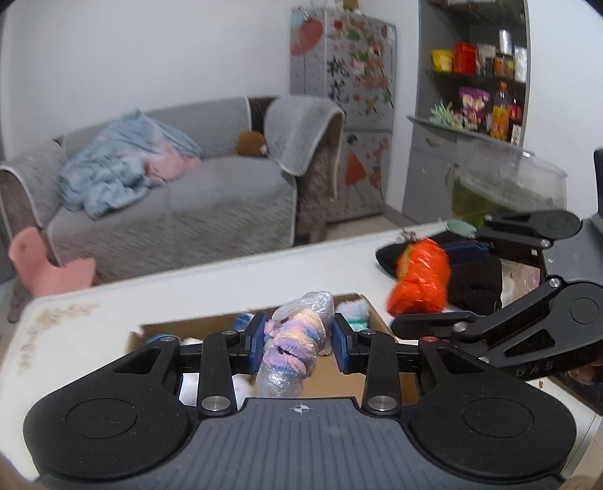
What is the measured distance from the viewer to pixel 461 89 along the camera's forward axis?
105.9 cm

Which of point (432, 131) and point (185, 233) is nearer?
point (185, 233)

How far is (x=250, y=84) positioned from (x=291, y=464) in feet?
6.247

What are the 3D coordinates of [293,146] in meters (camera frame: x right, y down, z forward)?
(-0.033, -0.468, 1.152)

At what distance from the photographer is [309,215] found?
1.394m

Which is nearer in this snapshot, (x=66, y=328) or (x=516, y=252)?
(x=516, y=252)

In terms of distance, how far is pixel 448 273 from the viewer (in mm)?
179

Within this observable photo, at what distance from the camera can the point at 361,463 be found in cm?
4.0

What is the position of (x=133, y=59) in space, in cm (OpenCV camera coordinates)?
(-99.1, -116.4, 114.5)

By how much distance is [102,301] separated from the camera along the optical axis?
1.406 ft

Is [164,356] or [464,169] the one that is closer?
[164,356]

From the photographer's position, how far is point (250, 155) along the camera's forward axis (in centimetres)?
151.6

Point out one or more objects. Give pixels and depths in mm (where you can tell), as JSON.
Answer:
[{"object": "white table", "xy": [211, 286], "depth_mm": 484}, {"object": "glass tank", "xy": [508, 189]}, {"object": "pastel striped sock roll", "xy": [292, 346], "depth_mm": 118}, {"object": "black cloth", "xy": [474, 279], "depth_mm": 414}, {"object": "cardboard box", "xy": [362, 381]}]

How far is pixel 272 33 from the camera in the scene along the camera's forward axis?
141.2 centimetres

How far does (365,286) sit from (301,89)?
4.908ft

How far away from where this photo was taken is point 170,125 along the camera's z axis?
1378mm

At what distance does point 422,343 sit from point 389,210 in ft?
6.009

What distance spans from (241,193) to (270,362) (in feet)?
3.678
